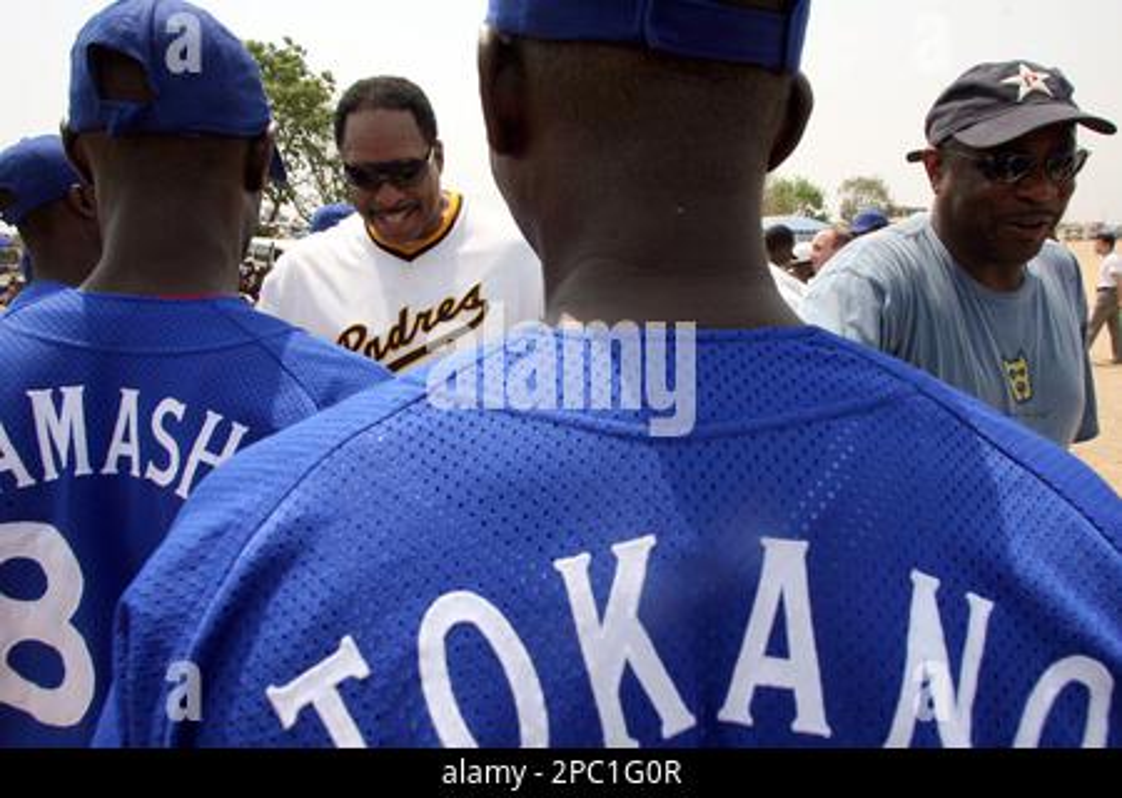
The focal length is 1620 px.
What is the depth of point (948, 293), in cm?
191.0
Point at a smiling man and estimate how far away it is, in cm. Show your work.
Position in the image: (983, 258)
Endpoints: (973, 392), (1003, 63)
Size in pixels = sqrt((1003 - 973)^2 + (392 - 63)^2) = 330 px
True size ≈ 39.4 cm
Distance = focal length * true size / size in pixels = 1620 * 39.4 / 330 = 193.4 cm
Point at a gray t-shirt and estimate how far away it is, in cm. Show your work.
Position in the image: (968, 325)
Endpoints: (829, 265), (1093, 380)
Size in pixels = sqrt((1093 - 829)^2 + (380 - 265)^2) = 288 px
True size ≈ 34.2 cm
Distance = focal length * true size / size in pixels = 1620 * 34.2 / 288 = 192.4 cm
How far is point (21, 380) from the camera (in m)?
1.403
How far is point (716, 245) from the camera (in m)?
1.098
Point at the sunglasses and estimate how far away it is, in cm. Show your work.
Position in the image: (1026, 165)
Endpoints: (946, 148), (1083, 165)
Size in pixels = sqrt((1083 - 946)^2 + (165 - 148)^2) = 138 px
True size ≈ 16.4 cm
Distance = focal length * true size / size in pixels = 1620 * 16.4 / 138 = 192.5 cm
